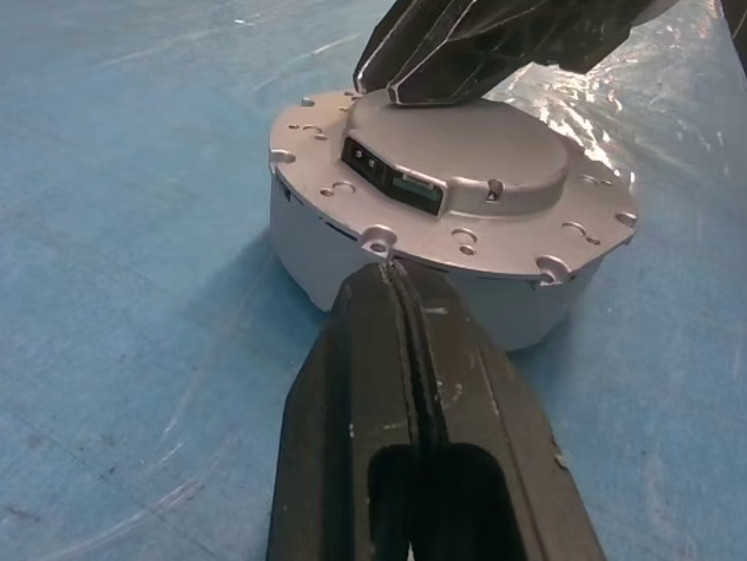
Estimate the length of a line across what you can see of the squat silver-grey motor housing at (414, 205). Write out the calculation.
True span: about 7.8 cm
Opposite edges: (273, 175), (611, 249)
Span in pixels = sqrt((611 - 273)^2 + (249 - 175)^2) = 346 px
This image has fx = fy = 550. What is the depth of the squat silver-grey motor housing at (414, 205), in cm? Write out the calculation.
Distance = focal length * true span / span in pixels = 550 * 7.8 / 346 = 12.4 cm
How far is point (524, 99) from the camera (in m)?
0.302
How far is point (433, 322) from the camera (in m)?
0.074
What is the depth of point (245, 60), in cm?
30.3
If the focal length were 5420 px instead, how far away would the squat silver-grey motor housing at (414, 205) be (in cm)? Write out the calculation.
Distance = focal length * true span / span in pixels = 5420 * 7.8 / 346 = 122.2 cm
